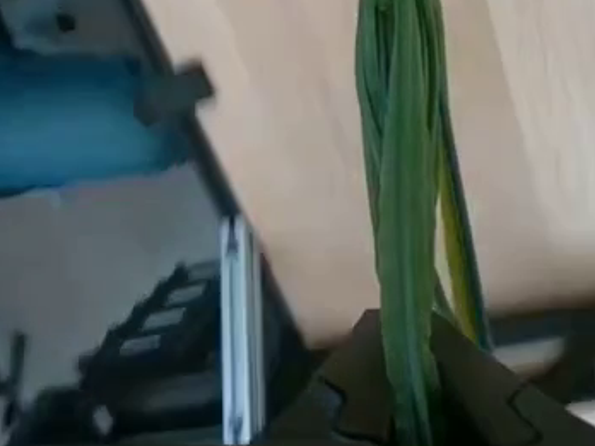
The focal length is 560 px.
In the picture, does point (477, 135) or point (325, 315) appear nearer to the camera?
point (477, 135)

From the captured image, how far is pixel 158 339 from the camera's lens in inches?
19.93

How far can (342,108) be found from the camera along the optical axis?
0.325 metres

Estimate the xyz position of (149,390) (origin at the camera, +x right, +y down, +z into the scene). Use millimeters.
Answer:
(-120, 138, 465)

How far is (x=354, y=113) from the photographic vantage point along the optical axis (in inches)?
12.74

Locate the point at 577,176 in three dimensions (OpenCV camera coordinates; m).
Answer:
(0.159, -0.026, 0.298)

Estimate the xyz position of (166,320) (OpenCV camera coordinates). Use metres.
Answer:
(-0.121, 0.092, 0.530)

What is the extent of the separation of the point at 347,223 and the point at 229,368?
0.390 ft

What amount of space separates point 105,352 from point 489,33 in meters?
0.426

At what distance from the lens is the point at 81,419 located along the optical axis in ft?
1.629

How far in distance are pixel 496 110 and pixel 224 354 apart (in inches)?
8.77

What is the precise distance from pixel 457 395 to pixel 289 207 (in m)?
0.299

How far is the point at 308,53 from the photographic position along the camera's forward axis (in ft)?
1.041

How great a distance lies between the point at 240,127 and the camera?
1.153 ft

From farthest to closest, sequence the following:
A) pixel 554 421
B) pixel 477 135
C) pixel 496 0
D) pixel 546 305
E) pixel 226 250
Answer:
pixel 226 250 > pixel 546 305 > pixel 477 135 > pixel 496 0 > pixel 554 421

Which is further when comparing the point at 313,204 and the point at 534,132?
the point at 313,204

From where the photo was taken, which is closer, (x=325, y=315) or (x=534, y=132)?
(x=534, y=132)

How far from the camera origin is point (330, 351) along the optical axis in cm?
40.8

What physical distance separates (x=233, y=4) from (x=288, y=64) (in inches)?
1.74

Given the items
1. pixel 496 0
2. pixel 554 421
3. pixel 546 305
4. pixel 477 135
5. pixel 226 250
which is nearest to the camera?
pixel 554 421

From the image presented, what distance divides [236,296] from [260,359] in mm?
45

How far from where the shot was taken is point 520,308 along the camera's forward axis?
34.5cm

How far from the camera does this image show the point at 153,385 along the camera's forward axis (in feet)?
1.519
